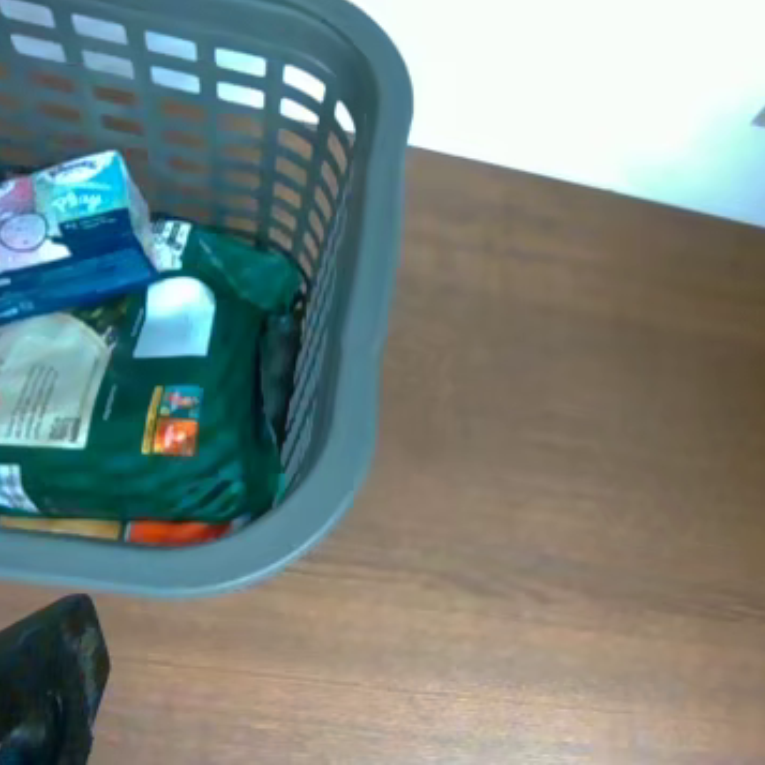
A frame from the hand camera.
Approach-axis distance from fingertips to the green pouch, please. Approx. 0.28 m.
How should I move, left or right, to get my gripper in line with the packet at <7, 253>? Left.
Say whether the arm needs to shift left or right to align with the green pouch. Left.
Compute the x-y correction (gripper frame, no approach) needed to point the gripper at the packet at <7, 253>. Left by 0.25 m / down by 0.03 m.
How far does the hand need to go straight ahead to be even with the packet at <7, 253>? Approx. 0.31 m.
